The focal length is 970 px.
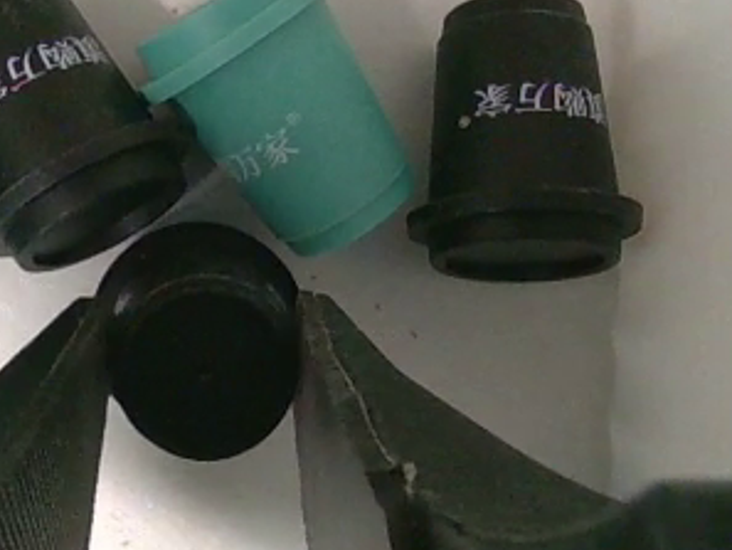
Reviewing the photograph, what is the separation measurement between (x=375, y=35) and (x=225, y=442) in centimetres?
8.0

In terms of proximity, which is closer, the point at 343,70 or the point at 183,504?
the point at 343,70

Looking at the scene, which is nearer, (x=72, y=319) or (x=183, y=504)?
(x=72, y=319)

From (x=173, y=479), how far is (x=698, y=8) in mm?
113

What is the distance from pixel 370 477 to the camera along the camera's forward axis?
3.34 inches

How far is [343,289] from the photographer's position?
176mm

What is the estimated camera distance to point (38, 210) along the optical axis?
134mm

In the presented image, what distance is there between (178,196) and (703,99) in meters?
0.08

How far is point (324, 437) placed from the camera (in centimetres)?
11.7

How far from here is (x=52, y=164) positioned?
0.429 ft

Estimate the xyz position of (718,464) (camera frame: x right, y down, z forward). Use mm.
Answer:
(45, 25, 138)

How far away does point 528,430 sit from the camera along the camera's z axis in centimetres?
18.4

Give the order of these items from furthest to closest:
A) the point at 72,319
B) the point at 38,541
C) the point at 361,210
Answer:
the point at 361,210, the point at 72,319, the point at 38,541

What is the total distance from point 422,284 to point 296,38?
56 mm

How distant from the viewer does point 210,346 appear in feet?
0.44

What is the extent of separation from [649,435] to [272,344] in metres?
0.07

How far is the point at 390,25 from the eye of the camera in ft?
0.58

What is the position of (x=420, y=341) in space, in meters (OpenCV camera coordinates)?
(0.009, 0.012, 0.179)

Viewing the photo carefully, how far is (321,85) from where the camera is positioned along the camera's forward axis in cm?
14.5

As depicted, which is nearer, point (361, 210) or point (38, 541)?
point (38, 541)

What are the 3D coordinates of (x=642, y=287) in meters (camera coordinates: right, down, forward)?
(0.047, 0.002, 0.177)

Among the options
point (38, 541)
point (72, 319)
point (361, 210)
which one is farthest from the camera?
point (361, 210)

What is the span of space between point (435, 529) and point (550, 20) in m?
0.11
